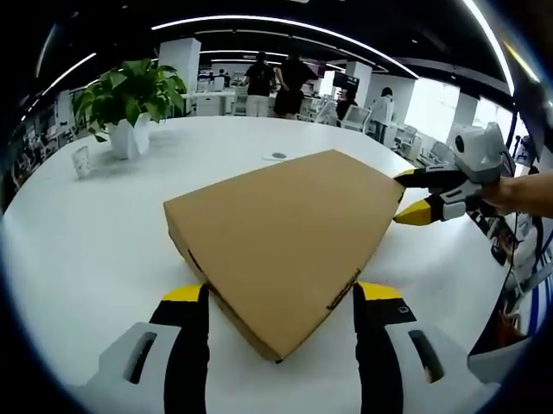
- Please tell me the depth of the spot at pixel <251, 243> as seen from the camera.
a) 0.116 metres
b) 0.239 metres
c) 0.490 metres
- a) 0.116 metres
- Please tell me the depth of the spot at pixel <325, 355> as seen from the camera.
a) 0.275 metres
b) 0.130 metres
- b) 0.130 metres
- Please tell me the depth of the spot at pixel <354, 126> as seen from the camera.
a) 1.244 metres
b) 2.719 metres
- b) 2.719 metres
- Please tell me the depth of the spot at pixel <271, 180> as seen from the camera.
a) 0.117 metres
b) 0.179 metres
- b) 0.179 metres
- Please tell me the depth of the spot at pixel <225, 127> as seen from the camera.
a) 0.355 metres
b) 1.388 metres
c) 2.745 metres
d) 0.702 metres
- d) 0.702 metres
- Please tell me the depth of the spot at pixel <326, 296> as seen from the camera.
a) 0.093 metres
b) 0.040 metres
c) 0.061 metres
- a) 0.093 metres
